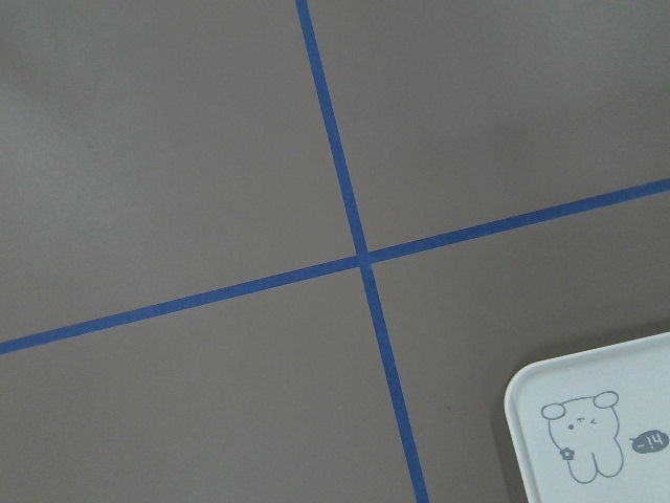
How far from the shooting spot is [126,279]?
42.4 centimetres

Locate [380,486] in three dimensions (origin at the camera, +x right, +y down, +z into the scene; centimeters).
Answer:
(3.6, 18.5, 38.8)

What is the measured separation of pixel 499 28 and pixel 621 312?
0.848ft

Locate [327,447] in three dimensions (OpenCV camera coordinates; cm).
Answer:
(-0.7, 15.7, 39.4)

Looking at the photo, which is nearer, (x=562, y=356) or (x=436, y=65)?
(x=562, y=356)

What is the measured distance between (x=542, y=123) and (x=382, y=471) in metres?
0.315

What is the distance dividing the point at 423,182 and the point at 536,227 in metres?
0.099

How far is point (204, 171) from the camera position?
428 millimetres

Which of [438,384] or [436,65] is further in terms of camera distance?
[436,65]

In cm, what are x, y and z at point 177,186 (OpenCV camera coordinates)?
(-13.9, -6.0, 42.9)

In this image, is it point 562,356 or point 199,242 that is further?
point 199,242

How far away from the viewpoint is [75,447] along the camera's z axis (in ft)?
1.351

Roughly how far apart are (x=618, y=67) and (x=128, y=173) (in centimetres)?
43.2

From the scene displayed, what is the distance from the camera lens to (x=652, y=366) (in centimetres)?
38.0

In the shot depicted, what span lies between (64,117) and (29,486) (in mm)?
325

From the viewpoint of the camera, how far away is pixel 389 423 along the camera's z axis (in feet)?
1.287

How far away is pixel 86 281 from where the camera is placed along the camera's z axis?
42.7 cm

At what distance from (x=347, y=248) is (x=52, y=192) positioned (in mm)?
271

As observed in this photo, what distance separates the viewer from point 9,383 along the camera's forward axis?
42.3 centimetres

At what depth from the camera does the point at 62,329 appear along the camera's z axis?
424mm

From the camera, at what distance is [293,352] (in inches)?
15.95
